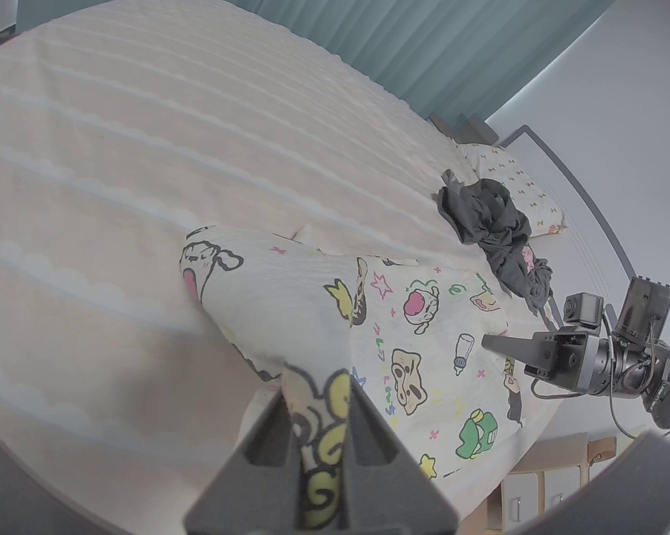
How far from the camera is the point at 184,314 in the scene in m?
0.126

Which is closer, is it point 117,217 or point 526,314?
point 117,217

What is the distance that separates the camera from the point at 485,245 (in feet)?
1.797

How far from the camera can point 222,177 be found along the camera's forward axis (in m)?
0.205

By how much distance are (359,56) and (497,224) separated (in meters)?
1.216

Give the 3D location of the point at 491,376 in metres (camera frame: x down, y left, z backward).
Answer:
(0.095, -0.135, -0.177)

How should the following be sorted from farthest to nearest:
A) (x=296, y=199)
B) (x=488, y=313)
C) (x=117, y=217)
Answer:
(x=296, y=199)
(x=488, y=313)
(x=117, y=217)

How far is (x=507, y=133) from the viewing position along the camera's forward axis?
4.208ft

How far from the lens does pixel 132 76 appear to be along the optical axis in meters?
0.184

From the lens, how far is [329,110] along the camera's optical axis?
43.1 cm

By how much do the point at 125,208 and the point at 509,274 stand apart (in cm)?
69.0

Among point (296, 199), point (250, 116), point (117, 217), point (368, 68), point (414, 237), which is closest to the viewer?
point (117, 217)

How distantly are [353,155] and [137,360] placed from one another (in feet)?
1.302

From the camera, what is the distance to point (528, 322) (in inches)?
22.69

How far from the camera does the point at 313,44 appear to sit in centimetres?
75.8

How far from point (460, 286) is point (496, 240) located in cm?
45.0

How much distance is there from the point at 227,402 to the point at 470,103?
2.089m

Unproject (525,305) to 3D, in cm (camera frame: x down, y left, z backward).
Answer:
(12.6, -59.1, -62.3)

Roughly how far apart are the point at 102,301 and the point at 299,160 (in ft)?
0.854

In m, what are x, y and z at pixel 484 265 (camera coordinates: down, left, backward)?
(-0.001, -0.351, -0.509)

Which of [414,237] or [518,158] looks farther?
[518,158]

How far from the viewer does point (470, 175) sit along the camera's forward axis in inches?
36.88

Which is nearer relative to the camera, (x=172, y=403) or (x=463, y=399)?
(x=172, y=403)
